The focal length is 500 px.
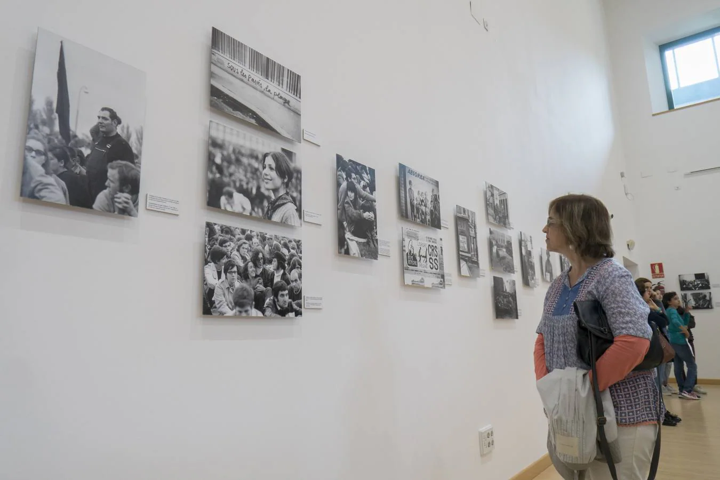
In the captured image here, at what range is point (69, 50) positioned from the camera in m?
1.61

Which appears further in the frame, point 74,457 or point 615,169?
point 615,169

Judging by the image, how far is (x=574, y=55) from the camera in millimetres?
8438

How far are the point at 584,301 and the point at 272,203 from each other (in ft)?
4.47

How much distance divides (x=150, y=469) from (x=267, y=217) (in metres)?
1.03

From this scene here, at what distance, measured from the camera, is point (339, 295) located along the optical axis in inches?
99.4

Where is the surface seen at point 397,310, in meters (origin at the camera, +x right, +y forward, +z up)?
(0.22, 2.95, -0.42)

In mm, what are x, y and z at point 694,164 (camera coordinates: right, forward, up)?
(7538, 11227, 1715)

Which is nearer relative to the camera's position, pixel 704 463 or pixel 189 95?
pixel 189 95

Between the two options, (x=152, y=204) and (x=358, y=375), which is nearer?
(x=152, y=204)

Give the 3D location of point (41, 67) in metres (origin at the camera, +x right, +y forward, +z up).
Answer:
(-0.98, 1.54, 0.53)

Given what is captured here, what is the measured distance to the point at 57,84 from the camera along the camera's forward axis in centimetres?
157

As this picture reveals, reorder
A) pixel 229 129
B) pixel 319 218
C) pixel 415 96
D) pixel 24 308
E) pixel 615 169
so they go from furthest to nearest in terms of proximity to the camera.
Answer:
pixel 615 169
pixel 415 96
pixel 319 218
pixel 229 129
pixel 24 308

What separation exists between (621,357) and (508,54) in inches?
171

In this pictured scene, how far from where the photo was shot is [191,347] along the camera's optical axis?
5.99ft

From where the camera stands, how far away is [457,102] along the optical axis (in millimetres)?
4102

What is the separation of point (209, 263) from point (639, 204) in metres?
12.3

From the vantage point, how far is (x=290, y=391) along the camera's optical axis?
7.10 feet

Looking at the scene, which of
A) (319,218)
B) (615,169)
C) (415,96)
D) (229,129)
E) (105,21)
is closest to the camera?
(105,21)

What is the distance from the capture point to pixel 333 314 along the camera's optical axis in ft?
8.10

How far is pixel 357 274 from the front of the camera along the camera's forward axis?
268 centimetres

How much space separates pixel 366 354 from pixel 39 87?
1855mm

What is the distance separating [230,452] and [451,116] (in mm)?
3010
